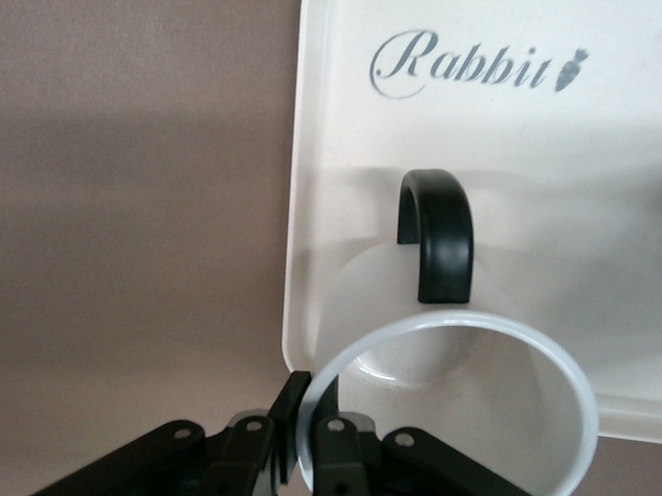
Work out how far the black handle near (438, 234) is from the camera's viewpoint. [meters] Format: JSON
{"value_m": 0.127}
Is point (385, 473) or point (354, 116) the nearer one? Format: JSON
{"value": "point (385, 473)"}
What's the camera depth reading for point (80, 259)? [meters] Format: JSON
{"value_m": 0.222}
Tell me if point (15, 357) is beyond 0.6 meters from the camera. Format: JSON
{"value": false}
